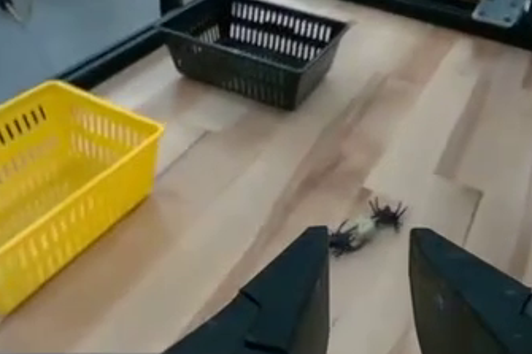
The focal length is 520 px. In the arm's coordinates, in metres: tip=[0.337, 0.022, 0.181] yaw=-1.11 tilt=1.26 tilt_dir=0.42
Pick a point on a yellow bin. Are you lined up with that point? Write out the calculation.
Yellow bin: pixel (3, 196)
Where the gripper would land if lowered vertically: below the image
Error right in the image ≈ -0.217 m
Error up in the image ≈ 0.195 m
Image right, in the arm's axes = (cos(yaw), sin(yaw)) = (cos(-1.11), sin(-1.11)) = (0.445, -0.896)
Image up, in the arm's axes = (-sin(yaw), cos(yaw)) = (0.896, 0.445)
Move = error right × image right + error up × image up = -0.217 × (0.445, -0.896) + 0.195 × (0.896, 0.445) = (0.078, 0.281) m
Goal = tip + move = (0.337, 0.022) + (0.078, 0.281) = (0.415, 0.303) m
Distance to move = √(0.078² + 0.281²) = 0.292 m
Lined up (within 0.02 m)? 0.292 ≥ 0.02, so no
